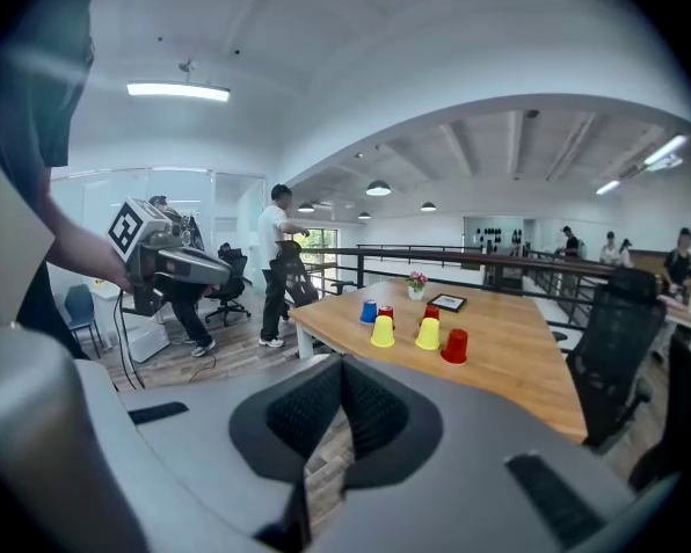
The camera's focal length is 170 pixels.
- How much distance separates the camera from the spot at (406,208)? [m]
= 5.84
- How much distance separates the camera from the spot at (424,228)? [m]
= 5.76
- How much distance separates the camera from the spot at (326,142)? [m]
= 1.90
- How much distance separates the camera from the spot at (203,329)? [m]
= 1.58
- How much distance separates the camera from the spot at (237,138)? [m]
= 2.25
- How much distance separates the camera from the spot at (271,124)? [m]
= 2.57
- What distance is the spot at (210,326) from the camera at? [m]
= 2.03
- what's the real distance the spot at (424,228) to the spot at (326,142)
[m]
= 4.92
